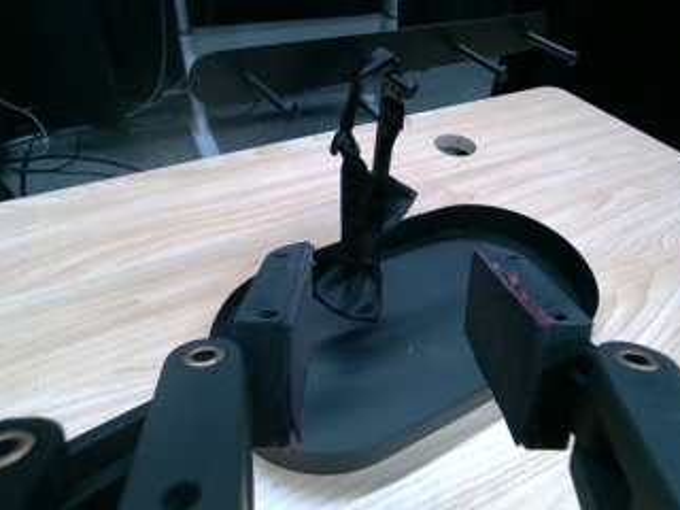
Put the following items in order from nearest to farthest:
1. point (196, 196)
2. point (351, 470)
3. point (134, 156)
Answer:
point (351, 470), point (196, 196), point (134, 156)

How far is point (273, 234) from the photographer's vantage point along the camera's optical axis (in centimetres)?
41.5

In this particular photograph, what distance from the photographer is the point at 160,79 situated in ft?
6.108

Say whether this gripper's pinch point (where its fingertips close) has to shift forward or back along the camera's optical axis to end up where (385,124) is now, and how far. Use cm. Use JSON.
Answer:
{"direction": "forward", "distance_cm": 14.6}

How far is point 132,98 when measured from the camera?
1.882 metres

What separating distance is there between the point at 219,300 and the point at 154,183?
0.579 feet

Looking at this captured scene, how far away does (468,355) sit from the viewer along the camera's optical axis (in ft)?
1.072

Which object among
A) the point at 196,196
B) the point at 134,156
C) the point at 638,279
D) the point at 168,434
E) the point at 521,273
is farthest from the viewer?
the point at 134,156

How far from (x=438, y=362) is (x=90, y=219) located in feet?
1.082

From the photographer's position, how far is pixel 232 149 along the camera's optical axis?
5.585 feet

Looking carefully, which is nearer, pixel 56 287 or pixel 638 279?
pixel 56 287

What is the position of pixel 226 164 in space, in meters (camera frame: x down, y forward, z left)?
(-0.097, 0.494, 0.122)

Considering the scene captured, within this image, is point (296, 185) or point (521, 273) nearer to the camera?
point (521, 273)

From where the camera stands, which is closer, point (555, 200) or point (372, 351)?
point (372, 351)

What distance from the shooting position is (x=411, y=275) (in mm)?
382

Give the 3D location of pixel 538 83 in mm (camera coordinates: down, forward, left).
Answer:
(-544, 1451, -631)

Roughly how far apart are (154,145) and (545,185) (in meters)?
1.560

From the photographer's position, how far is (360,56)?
0.237m

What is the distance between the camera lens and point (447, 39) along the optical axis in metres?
0.264

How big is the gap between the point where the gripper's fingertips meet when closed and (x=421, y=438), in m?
0.202

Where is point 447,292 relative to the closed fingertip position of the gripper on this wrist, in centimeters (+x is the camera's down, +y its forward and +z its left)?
(2.2, 25.7, -7.5)

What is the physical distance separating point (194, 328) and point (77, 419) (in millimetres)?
91

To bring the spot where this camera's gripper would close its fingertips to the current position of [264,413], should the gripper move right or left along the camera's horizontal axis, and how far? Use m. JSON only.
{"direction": "left", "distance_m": 0.024}

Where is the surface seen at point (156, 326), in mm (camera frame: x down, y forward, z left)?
(52, 339, 135)

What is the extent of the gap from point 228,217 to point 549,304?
382 mm

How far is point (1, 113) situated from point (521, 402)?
2.002 metres

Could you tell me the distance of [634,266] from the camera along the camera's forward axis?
404 millimetres
